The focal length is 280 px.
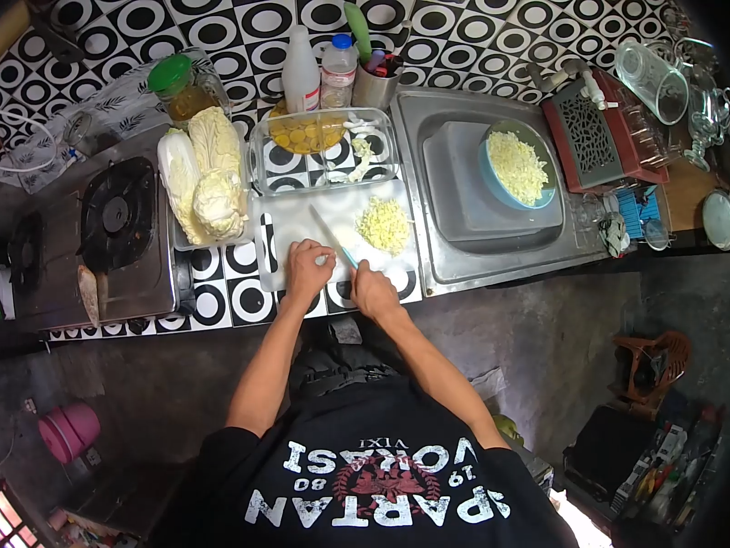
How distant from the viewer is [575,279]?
60.54 inches

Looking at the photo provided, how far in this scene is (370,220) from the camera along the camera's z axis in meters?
0.551

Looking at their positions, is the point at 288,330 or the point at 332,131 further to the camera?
the point at 332,131

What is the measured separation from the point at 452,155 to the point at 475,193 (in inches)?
3.89

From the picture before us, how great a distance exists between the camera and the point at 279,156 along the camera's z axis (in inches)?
21.31

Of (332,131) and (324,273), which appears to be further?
(332,131)

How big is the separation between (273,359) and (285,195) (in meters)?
0.329

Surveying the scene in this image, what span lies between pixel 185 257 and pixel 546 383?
6.785 feet

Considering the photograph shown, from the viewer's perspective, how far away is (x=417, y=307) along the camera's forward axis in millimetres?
1488

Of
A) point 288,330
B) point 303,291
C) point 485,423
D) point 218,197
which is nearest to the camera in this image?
point 485,423

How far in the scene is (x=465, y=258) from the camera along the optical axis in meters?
0.599

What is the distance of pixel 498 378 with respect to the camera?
1.465 m

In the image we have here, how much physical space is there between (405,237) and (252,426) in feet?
1.444

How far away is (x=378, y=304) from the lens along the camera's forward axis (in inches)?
18.81

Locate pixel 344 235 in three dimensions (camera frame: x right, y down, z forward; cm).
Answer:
(-4.0, -7.8, 56.3)

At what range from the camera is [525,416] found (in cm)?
151.3

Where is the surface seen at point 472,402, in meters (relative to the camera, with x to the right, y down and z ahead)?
(0.155, 0.180, 0.349)

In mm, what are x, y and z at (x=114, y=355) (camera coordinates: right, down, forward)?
(-1584, 524, 1197)

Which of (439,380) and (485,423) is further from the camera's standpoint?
(439,380)

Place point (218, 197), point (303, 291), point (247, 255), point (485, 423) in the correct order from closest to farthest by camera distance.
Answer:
1. point (485, 423)
2. point (218, 197)
3. point (303, 291)
4. point (247, 255)

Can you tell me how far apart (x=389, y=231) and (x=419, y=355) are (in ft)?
0.839

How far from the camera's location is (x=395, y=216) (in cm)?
55.6

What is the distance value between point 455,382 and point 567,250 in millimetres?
580
